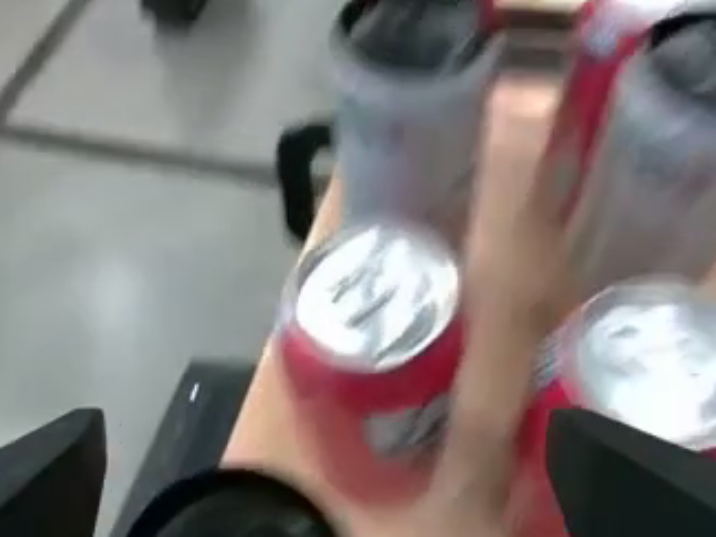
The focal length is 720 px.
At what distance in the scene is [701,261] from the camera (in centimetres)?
27.9

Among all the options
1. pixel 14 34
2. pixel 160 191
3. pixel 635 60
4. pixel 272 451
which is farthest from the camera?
pixel 14 34

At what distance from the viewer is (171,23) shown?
2.163 m

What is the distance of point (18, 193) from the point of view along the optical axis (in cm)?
179.9

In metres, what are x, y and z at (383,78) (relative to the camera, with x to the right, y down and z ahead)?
(0.007, -0.063, 0.244)

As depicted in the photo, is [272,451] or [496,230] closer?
[272,451]

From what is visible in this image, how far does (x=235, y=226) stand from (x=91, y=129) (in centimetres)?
56.6

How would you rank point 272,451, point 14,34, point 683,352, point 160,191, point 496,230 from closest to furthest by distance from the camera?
point 683,352
point 272,451
point 496,230
point 160,191
point 14,34

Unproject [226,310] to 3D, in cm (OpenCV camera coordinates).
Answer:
(-29.5, 9.4, 157.0)

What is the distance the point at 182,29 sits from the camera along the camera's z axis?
2.163 metres

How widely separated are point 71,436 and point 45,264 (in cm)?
172.8

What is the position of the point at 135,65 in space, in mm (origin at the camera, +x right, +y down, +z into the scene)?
(-656, -597, 2077)

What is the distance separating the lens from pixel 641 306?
8.85 inches

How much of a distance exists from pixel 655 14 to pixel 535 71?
0.394 m

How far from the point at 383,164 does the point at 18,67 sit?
7.160ft

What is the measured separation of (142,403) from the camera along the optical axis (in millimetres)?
1439

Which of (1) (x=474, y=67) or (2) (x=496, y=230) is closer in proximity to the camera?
(1) (x=474, y=67)

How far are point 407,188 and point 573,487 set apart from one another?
0.189 metres

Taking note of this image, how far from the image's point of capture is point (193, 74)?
6.689 ft

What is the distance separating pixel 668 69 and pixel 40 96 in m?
2.102

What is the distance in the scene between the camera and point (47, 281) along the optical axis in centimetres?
163.1

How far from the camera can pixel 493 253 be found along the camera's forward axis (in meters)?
0.386

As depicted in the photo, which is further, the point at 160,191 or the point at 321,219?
the point at 160,191
